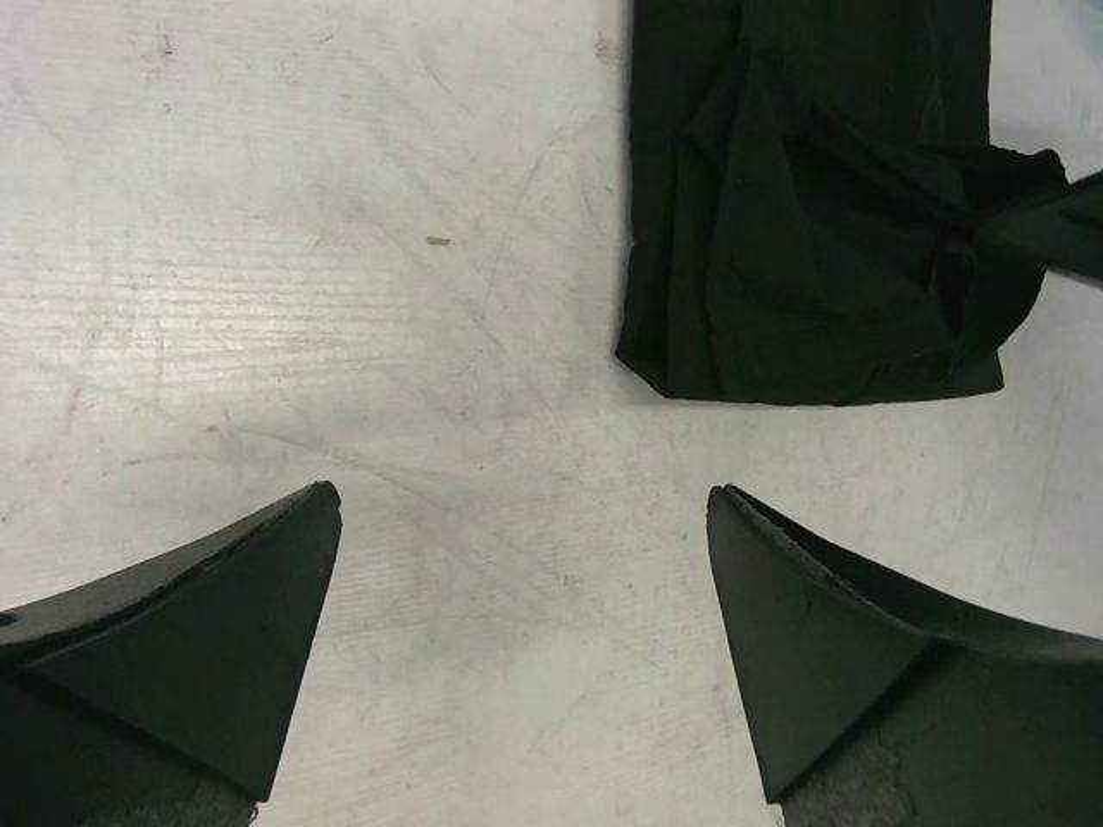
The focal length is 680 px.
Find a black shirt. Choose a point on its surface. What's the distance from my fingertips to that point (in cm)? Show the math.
Where the fingertips would meet: pixel (525, 499), depth: about 14.9 cm
Black shirt: pixel (810, 207), depth: about 31.5 cm
Forward = object depth - fingertip depth = 31.5 - 14.9 = 16.6 cm
Right of the fingertips: about 12.8 cm
Down from the fingertips: about -11.7 cm
Distance = sqrt(forward^2 + right^2 + down^2) = sqrt(16.6^2 + 12.8^2 + (-11.7)^2) = 24.0 cm
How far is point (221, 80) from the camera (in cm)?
26.3
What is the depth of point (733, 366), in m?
0.299
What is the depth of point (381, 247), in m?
0.291
